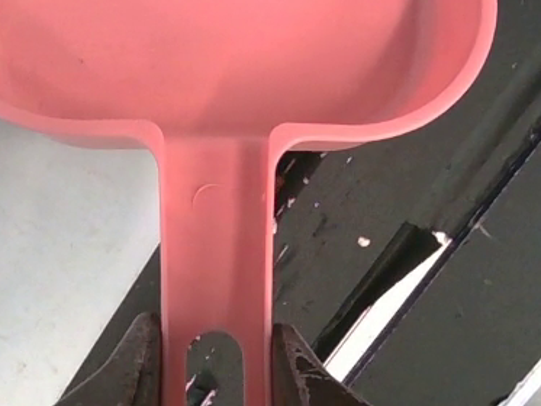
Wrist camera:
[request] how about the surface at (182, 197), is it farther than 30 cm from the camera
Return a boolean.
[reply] False
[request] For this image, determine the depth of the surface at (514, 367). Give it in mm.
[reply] 242
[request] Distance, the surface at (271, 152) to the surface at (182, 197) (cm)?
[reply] 2.1
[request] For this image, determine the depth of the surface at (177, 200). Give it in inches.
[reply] 5.2
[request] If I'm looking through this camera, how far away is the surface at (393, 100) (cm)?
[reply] 17.1
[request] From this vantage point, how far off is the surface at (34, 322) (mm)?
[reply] 217
